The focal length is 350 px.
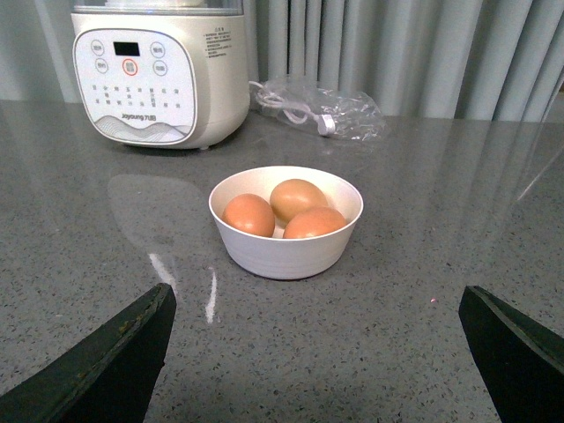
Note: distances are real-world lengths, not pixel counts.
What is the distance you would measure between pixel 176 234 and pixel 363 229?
6.65 inches

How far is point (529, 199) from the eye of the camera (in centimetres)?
38.3

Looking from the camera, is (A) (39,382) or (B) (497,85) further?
(B) (497,85)

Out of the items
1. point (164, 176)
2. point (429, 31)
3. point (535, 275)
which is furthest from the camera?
point (429, 31)

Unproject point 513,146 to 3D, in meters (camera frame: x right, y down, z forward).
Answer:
(0.352, -0.106, 0.531)

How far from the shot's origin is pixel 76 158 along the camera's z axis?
1.512ft

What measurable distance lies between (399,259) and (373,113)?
1.072 ft

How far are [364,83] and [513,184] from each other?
35.3 cm

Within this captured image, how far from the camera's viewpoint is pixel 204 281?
0.259 meters

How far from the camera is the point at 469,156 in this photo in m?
0.493

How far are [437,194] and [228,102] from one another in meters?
0.281

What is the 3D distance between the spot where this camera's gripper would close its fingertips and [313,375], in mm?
115

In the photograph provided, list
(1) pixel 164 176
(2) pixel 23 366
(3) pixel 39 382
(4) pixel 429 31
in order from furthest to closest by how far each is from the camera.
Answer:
(4) pixel 429 31, (1) pixel 164 176, (2) pixel 23 366, (3) pixel 39 382

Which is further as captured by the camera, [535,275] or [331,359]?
[535,275]

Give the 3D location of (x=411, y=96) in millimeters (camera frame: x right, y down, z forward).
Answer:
(247, -231, 674)

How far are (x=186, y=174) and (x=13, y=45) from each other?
1.822 feet

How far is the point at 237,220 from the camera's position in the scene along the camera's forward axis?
26.3 centimetres

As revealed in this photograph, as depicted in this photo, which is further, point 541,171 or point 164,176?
point 541,171

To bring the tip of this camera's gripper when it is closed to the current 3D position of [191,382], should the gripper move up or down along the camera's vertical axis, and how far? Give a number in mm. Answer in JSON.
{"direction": "down", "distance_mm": 68}

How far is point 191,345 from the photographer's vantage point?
21.1 centimetres

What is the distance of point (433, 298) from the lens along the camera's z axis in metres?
0.248

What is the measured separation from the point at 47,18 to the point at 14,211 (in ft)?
1.558

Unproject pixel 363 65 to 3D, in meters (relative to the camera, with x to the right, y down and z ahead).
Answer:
(0.149, -0.278, 0.645)

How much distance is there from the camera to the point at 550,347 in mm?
73

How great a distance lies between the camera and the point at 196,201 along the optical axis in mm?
365

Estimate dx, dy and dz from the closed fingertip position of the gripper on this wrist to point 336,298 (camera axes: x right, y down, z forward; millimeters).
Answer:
(30, 35, 146)

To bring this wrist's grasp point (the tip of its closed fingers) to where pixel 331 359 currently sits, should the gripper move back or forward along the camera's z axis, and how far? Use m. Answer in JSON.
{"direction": "forward", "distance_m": 0.103}
